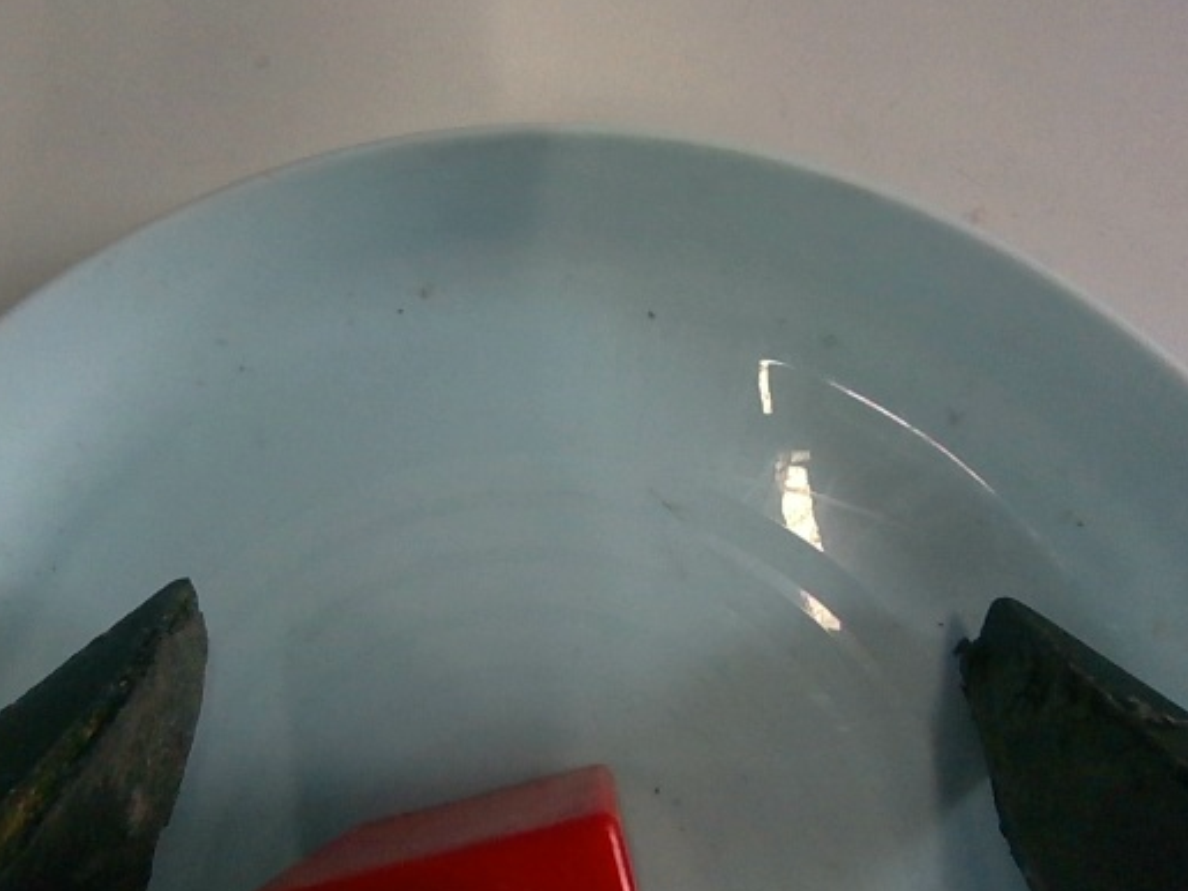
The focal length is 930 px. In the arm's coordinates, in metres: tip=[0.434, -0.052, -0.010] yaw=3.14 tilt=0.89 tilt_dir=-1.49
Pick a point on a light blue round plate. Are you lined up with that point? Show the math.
Light blue round plate: at (510, 345)
Going straight down, the gripper lands at: (585, 625)
Error right in the image ~ -0.009 m
Error up in the image ~ 0.035 m
Image right, in the arm's axes = (cos(yaw), sin(yaw)) = (cos(3.14), sin(3.14)) = (-1.000, 0.002)
Image up, in the arm's axes = (-sin(yaw), cos(yaw)) = (-0.002, -1.000)
Move = error right * image right + error up * image up = -0.009 * (-1.000, 0.002) + 0.035 * (-0.002, -1.000) = (0.009, -0.035) m
Goal = tip + move = (0.434, -0.052) + (0.009, -0.035) = (0.443, -0.087) m
Length of the move = sqrt(0.009**2 + (-0.035)**2) = 0.036 m
Lined up (within 0.02 m)? 0.036 >= 0.02, so no
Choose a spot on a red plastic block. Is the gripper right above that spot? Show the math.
Red plastic block: at (444, 871)
Going straight down, the gripper lands at: (585, 625)
Error right in the image ~ -0.012 m
Error up in the image ~ -0.024 m
Image right, in the arm's axes = (cos(yaw), sin(yaw)) = (cos(3.14), sin(3.14)) = (-1.000, 0.002)
Image up, in the arm's axes = (-sin(yaw), cos(yaw)) = (-0.002, -1.000)
Move = error right * image right + error up * image up = -0.012 * (-1.000, 0.002) + (-0.024) * (-0.002, -1.000) = (0.012, 0.024) m
Goal = tip + move = (0.434, -0.052) + (0.012, 0.024) = (0.446, -0.028) m
Length of the move = sqrt(0.012**2 + 0.024**2) = 0.027 m
Lined up (within 0.02 m)? 0.027 >= 0.02, so no
